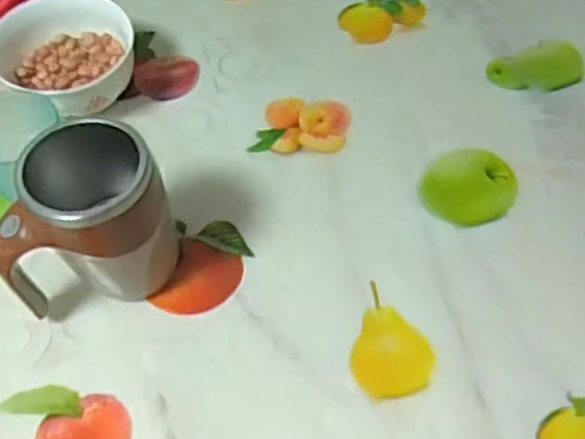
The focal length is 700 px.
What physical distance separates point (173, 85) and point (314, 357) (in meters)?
0.330

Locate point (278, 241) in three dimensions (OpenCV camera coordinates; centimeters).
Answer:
(-1.2, 2.0, 62.4)

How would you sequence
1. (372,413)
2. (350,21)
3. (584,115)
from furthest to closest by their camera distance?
(350,21) > (584,115) > (372,413)

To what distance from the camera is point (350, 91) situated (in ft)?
2.334

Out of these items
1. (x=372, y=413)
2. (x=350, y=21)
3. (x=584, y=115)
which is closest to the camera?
(x=372, y=413)

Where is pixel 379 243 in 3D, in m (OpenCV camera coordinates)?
(0.076, 0.021, 0.607)

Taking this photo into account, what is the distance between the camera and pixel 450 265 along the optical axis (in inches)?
23.39

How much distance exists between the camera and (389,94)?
0.705 metres

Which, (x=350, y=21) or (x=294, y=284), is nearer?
(x=294, y=284)

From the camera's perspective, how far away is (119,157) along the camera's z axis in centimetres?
57.6

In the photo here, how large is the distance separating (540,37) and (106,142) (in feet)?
1.491

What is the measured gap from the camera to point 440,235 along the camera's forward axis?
24.02 inches

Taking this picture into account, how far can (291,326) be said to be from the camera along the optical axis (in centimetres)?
57.5

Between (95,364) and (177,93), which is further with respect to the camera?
(177,93)

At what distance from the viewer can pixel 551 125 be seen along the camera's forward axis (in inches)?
26.45

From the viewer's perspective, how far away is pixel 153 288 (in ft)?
1.968

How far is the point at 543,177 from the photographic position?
2.102ft

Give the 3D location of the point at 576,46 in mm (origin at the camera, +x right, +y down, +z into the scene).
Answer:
(292, -178, 713)

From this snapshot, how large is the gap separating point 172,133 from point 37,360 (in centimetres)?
24.4

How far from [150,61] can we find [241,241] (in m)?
0.244

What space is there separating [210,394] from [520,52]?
46.3cm

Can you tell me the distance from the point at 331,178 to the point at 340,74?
12.9 cm
